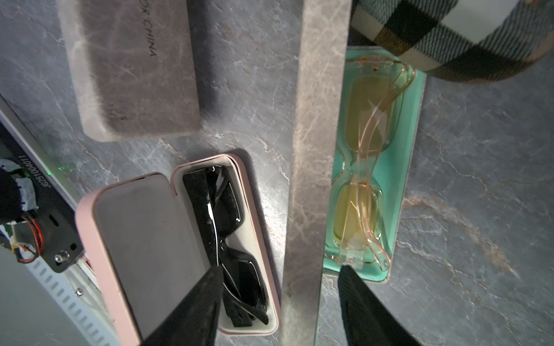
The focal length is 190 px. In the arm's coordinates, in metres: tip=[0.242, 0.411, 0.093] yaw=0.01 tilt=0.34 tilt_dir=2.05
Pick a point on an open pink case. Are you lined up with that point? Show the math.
Open pink case: at (86, 228)
Spot straight below the gripper: (279, 278)
Gap right in the image: about -0.110 m
Gap up in the image: about 0.017 m
Image right, in the arm's axes = (cos(yaw), sin(yaw)) = (cos(0.01), sin(0.01)) = (1.000, 0.010)
Image up, in the arm's axes = (-sin(yaw), cos(yaw)) = (-0.010, 1.000)
Move = gap right * image right + gap up * image up = -0.110 * (1.000, 0.010) + 0.017 * (-0.010, 1.000) = (-0.110, 0.016) m
New position = tip + move = (0.242, 0.411) + (-0.110, 0.016) = (0.132, 0.427) m
Distance to move = sqrt((-0.110)^2 + 0.016^2) = 0.111 m
Lined up (within 0.02 m)? 0.111 >= 0.02, so no
